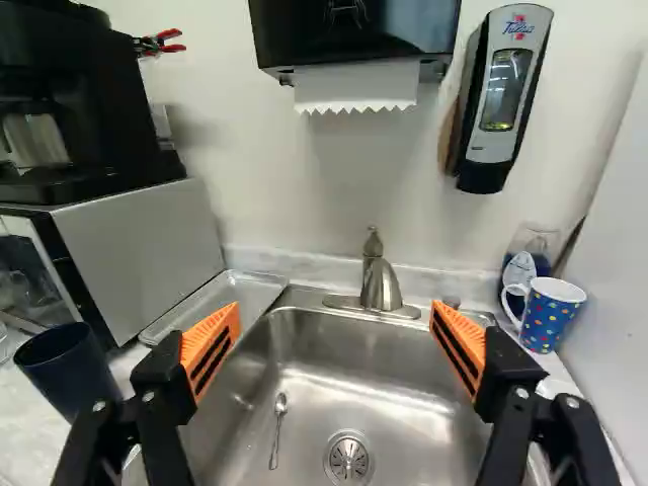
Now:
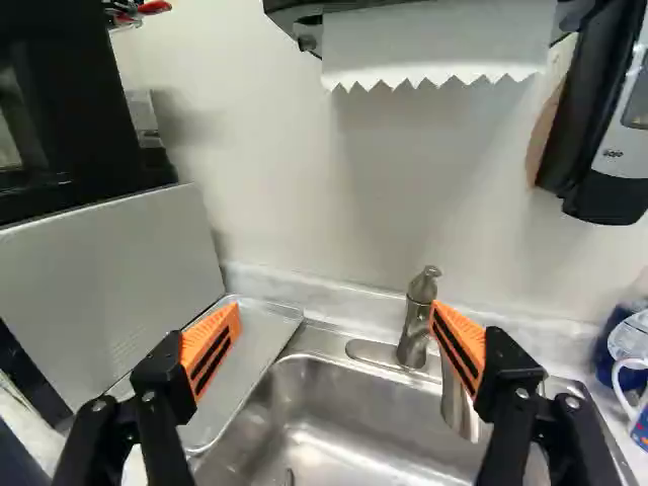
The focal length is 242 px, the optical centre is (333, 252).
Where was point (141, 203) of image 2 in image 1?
[163, 191]
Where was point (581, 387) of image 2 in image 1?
[491, 316]
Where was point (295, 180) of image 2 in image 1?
[278, 174]
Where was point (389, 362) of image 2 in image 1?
[355, 306]
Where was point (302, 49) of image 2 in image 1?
[281, 84]
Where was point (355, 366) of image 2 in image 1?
[330, 311]
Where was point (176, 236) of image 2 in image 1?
[187, 218]
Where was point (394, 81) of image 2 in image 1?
[337, 108]
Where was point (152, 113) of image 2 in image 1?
[167, 124]
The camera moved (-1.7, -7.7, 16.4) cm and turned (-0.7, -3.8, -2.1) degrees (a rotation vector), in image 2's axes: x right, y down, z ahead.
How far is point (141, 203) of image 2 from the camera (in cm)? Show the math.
Same point in image 1: (163, 191)
Lens distortion: small
Without the rotation = (163, 191) rotated by (0.7, 3.8, 2.1) degrees = (188, 185)
Disparity in x = 188 - 141 = 47 px
Pixels from centre = 188 - 333 = -145 px
Depth = (focal length * move right - pixels from centre * move ahead) / disparity = (242 * (-1.7) - (-145) * 16.4) / 47 = (-411.4 - (-2378)) / 47 = 1966.6 / 47 = 41.8 cm
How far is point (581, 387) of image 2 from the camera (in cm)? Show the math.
Same point in image 1: (491, 316)
Lens distortion: too large to triangulate
Depth by eye ~ 42.6 cm
